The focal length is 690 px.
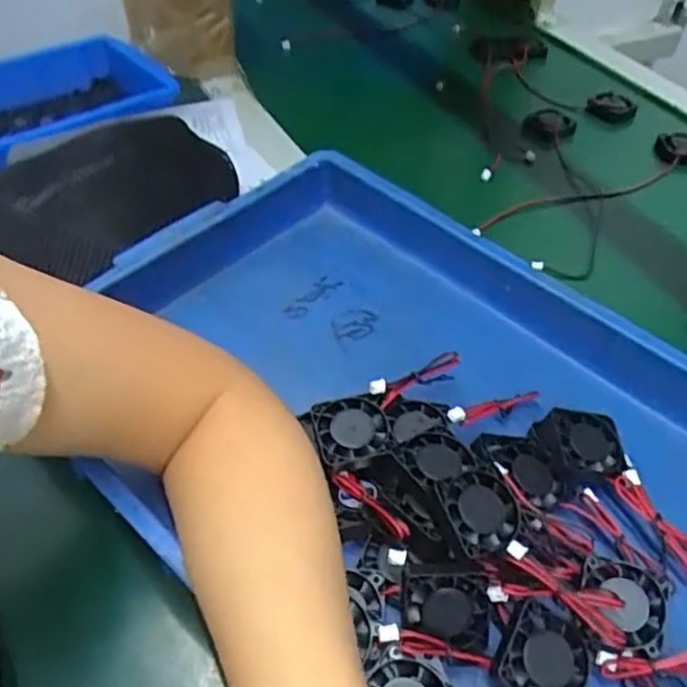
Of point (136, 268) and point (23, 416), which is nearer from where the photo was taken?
point (23, 416)

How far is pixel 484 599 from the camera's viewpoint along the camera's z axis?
0.323 meters

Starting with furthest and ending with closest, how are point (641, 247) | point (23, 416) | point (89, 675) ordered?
point (641, 247) → point (89, 675) → point (23, 416)

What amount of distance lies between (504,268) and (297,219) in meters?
0.161

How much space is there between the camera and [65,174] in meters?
0.472

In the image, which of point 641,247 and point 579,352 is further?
point 641,247

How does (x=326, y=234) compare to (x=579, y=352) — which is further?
(x=326, y=234)

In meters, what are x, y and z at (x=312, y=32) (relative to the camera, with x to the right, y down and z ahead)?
(-0.040, -0.403, 0.892)

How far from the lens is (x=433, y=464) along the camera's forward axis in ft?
1.192

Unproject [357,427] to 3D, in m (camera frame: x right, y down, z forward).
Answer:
(0.008, 0.046, 0.382)

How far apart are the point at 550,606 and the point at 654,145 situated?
1.806 feet

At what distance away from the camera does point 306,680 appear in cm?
22.6

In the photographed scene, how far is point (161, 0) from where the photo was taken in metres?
0.685

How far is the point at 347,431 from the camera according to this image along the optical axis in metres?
0.381

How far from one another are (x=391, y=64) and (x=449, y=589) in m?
0.674

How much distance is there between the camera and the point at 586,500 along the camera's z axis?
367mm

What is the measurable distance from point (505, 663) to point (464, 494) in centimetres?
7.6

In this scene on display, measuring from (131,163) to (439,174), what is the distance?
1.272 ft

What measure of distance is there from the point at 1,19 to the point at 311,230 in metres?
0.388

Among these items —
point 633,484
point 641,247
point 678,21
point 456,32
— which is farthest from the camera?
point 678,21

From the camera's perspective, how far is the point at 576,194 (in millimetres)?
634

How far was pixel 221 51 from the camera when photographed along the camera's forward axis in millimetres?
719

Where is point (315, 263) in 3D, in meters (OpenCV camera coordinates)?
(-0.020, -0.058, 0.500)
